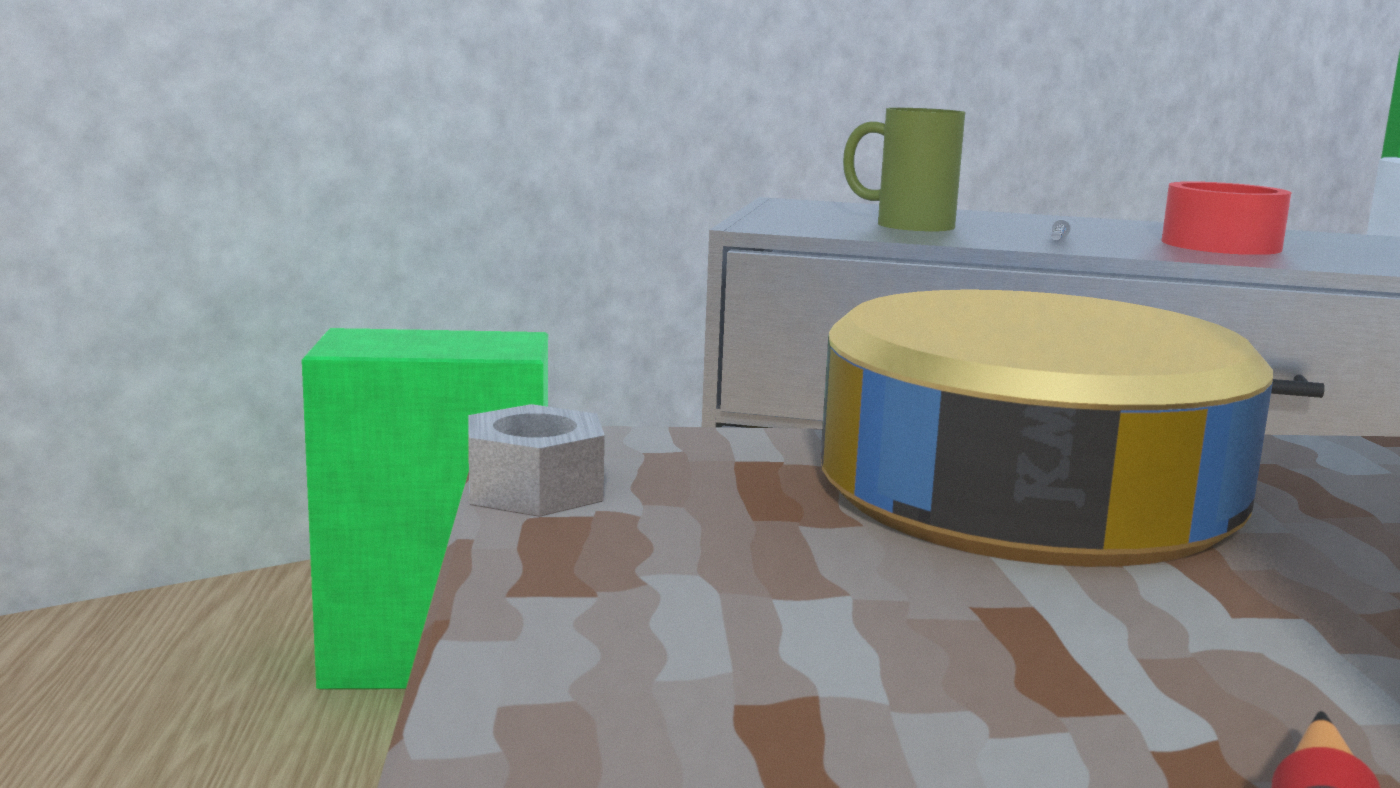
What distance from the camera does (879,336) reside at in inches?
9.67

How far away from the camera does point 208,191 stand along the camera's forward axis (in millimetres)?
2084

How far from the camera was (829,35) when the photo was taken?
267.0 cm

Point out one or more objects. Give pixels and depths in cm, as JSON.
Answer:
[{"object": "can", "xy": [1044, 425], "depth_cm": 22.2}]

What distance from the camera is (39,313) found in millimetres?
1993

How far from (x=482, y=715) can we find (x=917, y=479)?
0.313 feet

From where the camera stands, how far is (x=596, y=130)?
2.433m

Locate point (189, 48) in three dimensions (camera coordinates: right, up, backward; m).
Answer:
(-0.786, 0.532, -2.018)

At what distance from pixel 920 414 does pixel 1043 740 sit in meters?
0.073

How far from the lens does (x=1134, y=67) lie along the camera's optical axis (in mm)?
3188

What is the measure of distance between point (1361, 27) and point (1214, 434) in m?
3.982

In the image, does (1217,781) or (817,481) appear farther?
(817,481)

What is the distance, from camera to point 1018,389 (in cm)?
22.3

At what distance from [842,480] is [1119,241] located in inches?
36.34

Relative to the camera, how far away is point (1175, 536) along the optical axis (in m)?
0.229

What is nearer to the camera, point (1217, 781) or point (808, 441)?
point (1217, 781)

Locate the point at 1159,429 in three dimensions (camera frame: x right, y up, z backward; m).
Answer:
(0.078, -0.006, -0.222)

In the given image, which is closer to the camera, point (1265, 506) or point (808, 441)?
point (1265, 506)
